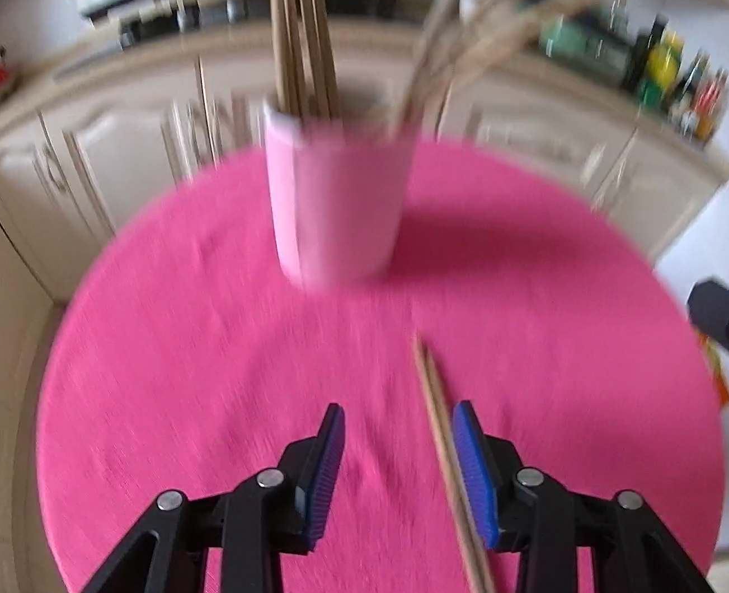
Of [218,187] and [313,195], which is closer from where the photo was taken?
[313,195]

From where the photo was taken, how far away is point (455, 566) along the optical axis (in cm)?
12.8

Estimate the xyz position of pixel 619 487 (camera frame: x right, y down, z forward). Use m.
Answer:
(0.163, 0.121, 0.151)

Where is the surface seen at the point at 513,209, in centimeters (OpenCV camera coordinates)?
(13.8, -8.4, 29.7)

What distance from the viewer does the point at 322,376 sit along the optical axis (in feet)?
0.615

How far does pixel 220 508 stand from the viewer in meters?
0.071

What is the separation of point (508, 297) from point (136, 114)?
0.669 m

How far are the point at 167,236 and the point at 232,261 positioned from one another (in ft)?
0.233

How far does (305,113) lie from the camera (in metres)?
0.172

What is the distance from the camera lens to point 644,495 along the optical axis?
14.6 centimetres

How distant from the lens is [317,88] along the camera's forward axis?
0.173m

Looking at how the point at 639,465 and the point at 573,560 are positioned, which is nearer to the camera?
the point at 573,560

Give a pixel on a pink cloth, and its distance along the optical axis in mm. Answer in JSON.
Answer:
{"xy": [226, 377], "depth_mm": 181}

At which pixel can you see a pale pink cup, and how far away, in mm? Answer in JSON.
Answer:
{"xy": [335, 203], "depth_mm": 166}

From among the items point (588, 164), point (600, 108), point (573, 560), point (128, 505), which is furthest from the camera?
point (588, 164)

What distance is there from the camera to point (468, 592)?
11.9 cm

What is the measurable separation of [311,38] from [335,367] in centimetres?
19.6

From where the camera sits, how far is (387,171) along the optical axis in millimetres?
161

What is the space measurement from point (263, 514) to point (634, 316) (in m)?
0.319
